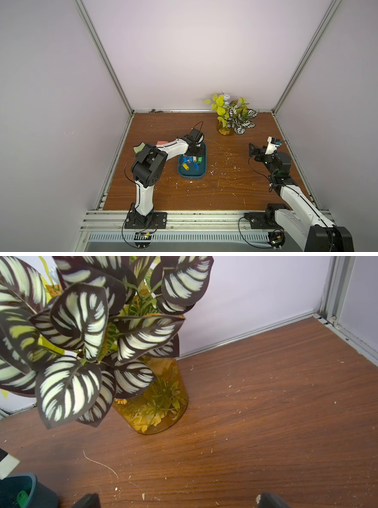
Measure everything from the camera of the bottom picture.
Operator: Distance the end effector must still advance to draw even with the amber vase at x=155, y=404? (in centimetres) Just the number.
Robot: 22.3
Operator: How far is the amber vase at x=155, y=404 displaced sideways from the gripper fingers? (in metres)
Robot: left: 0.034
